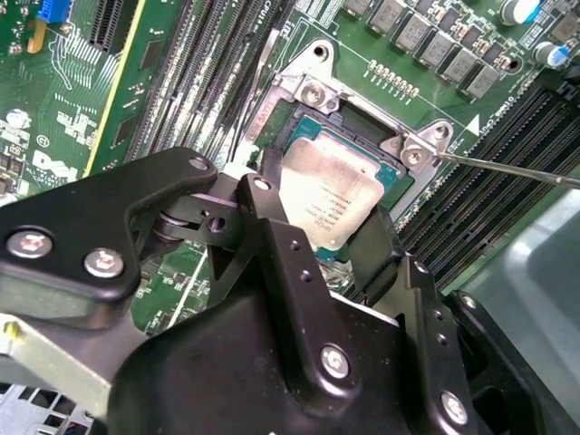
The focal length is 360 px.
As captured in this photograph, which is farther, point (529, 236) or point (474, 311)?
point (529, 236)

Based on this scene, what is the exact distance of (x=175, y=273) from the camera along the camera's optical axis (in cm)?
18.5

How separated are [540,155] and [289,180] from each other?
0.329 ft

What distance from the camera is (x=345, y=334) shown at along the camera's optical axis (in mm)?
73

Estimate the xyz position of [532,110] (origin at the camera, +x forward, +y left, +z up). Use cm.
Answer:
(13.2, -9.0, 3.9)

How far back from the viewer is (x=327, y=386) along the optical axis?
6.1 centimetres

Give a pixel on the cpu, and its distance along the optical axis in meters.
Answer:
[331,192], 0.149 meters

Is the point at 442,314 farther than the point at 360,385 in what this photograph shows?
Yes

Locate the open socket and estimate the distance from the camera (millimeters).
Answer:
[401,148], 143 millimeters

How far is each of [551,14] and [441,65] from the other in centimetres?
3.7

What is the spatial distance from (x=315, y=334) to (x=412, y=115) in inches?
4.04

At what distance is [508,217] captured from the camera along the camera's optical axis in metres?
0.16

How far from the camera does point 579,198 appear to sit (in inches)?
5.92

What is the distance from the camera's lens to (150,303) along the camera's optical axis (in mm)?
197

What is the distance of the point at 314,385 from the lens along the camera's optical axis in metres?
0.06

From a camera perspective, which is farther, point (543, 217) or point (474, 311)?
point (543, 217)

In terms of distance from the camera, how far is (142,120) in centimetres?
14.0

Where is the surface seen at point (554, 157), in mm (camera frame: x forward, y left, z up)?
(142, -106, 23)

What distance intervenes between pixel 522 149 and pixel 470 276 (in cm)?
6.6
